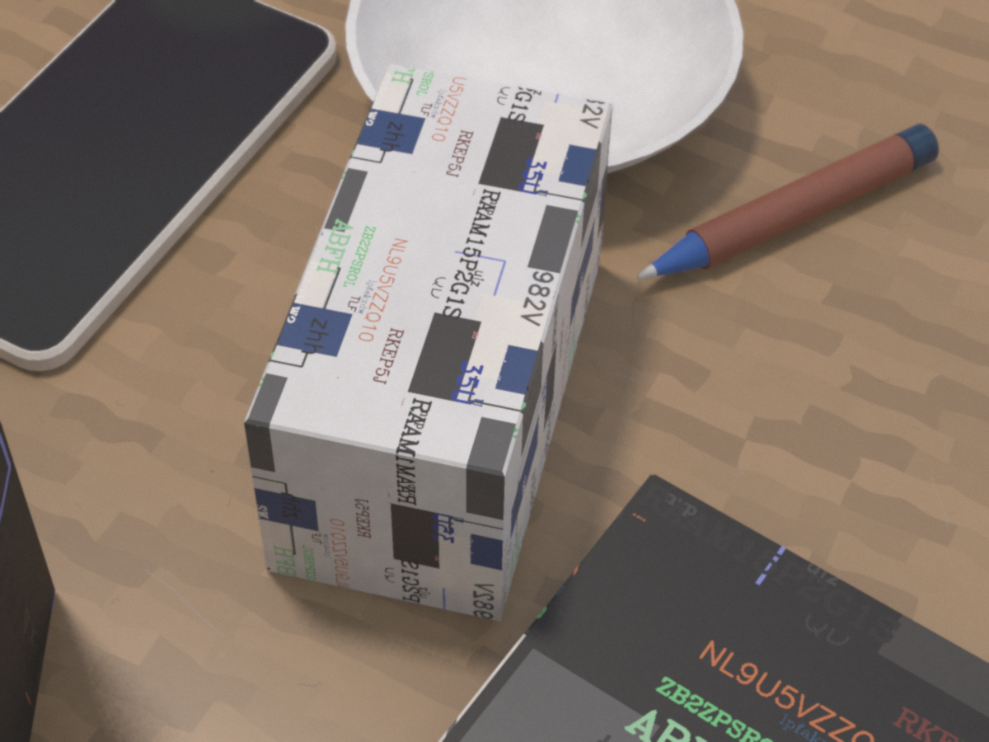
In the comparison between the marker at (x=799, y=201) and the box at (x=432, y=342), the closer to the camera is the box.
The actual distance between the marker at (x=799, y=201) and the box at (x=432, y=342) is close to 15.7 cm.
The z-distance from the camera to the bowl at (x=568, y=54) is 62.3 cm.
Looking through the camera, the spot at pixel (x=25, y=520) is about 46.6 cm away.
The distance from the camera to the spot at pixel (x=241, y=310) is 56.1 cm.
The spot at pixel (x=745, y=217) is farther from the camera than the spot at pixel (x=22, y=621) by 10.3 cm.
